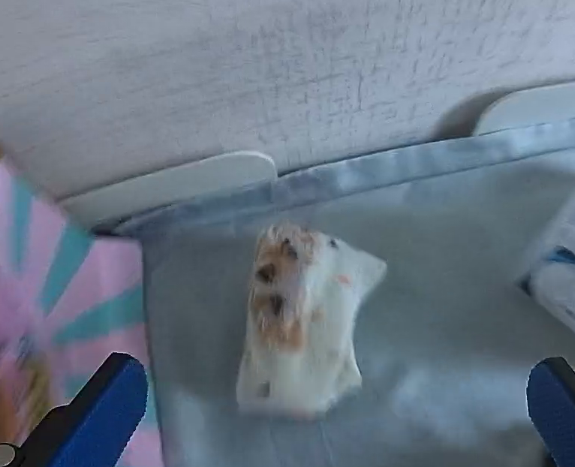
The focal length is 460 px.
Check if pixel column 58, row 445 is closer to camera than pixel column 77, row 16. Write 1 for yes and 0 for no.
1
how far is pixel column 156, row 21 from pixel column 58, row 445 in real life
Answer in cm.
10.6 cm
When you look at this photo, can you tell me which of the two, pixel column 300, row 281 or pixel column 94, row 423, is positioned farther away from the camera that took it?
pixel column 300, row 281
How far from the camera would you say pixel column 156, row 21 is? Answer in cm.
11.4 cm
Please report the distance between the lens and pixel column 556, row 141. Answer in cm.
19.6 cm
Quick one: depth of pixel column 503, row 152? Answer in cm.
19.5 cm
